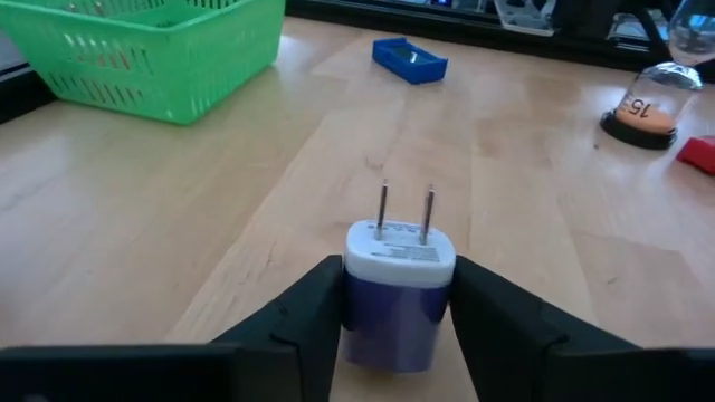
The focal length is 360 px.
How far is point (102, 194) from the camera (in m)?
0.160
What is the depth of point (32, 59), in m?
0.195
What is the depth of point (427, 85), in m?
0.287
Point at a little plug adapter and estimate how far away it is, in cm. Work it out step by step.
Position in the image: (400, 255)
Endpoints: (346, 272), (451, 283)
Span in the image = √((451 − 346)² + (283 − 272)²) = 106 px
Physical span ≈ 2.7 cm
Depth = focal length × physical span / span in the image = 360 × 2.7 / 106 = 9.2 cm
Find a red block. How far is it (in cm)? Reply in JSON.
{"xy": [696, 154], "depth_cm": 21.9}
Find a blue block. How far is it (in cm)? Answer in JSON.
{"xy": [416, 65], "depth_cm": 28.0}
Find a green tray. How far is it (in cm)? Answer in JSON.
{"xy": [142, 57], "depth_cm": 17.7}
